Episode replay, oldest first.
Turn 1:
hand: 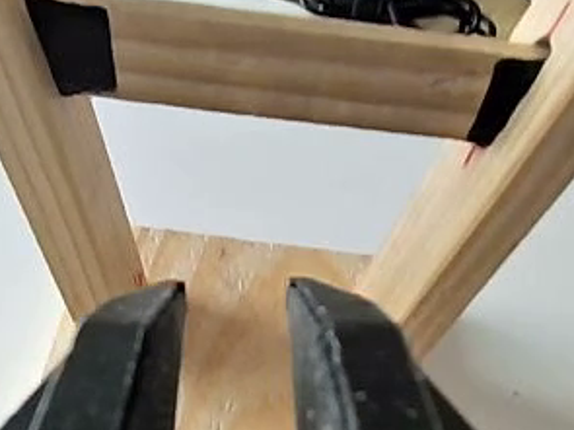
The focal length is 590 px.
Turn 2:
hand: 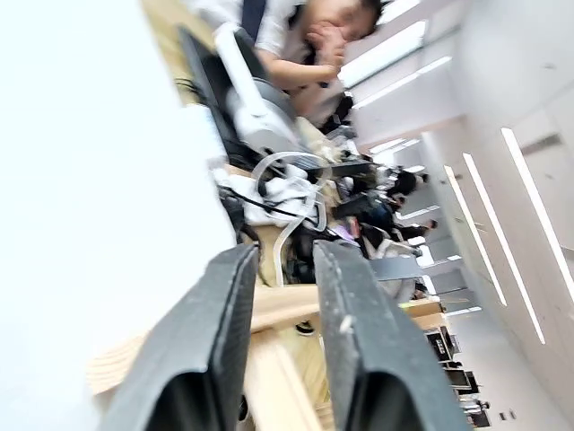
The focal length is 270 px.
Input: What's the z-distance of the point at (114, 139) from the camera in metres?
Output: Approx. 0.293 m
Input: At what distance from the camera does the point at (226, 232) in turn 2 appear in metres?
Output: Approx. 0.412 m
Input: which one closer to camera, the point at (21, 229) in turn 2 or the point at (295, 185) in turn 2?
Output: The point at (21, 229) in turn 2
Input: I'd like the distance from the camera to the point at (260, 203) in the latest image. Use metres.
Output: Approx. 0.473 m
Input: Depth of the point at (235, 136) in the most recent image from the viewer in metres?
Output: Approx. 0.526 m
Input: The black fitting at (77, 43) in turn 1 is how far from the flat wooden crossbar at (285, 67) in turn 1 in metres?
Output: Approx. 0.043 m
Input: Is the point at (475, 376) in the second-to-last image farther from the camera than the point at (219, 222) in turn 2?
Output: No
